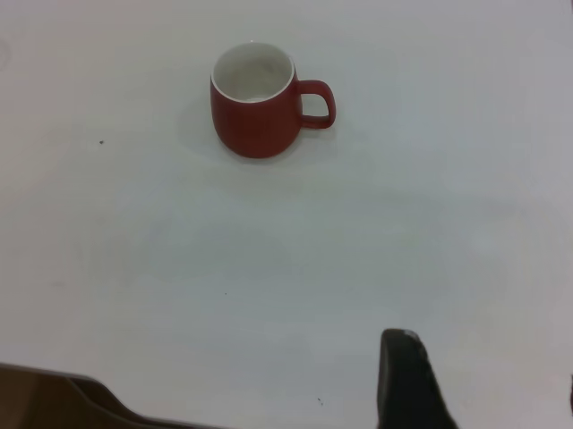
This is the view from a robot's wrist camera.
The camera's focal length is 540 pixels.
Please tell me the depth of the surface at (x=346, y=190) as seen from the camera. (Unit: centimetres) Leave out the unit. 54.6
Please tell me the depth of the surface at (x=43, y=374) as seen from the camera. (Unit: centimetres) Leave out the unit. 47.2
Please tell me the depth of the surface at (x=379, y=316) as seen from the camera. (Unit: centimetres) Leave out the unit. 48.3
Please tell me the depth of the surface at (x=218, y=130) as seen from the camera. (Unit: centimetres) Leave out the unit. 56.2
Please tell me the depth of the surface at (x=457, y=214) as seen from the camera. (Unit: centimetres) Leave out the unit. 53.0
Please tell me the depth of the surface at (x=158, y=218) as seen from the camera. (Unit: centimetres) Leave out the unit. 53.7
